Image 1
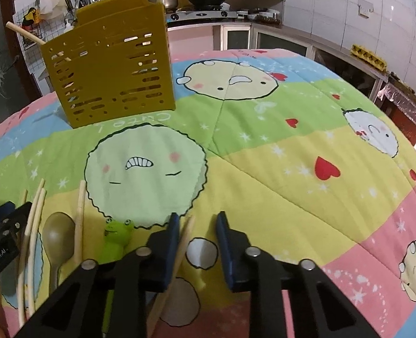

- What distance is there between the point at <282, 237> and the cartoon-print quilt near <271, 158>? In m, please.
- ~0.069 m
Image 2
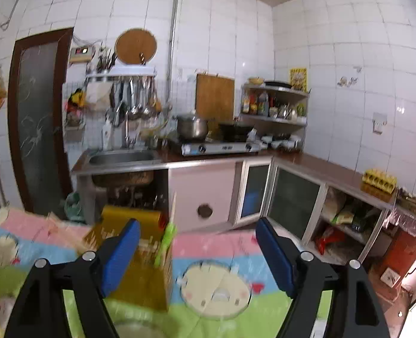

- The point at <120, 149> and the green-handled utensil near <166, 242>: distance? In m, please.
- ~1.333 m
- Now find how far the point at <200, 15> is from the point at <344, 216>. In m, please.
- ~2.177 m
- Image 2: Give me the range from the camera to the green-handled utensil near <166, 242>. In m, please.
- ~0.262 m
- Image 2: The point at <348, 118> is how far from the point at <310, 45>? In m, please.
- ~0.912 m
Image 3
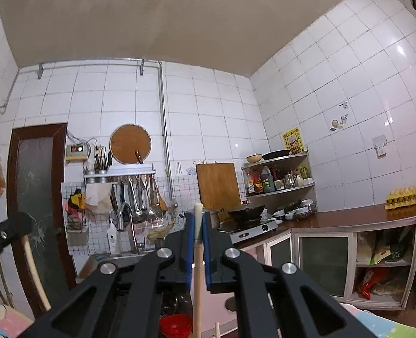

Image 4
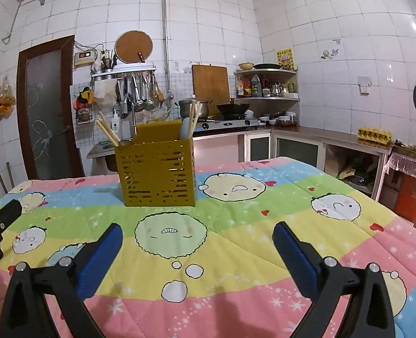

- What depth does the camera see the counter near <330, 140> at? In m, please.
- ~1.108 m
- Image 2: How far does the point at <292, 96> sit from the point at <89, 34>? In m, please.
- ~2.072 m
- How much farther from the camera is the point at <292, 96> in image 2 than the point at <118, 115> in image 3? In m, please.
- 0.254 m
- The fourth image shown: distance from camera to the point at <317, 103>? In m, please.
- ~1.629 m
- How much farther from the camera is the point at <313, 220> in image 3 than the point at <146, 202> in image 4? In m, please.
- 1.011 m
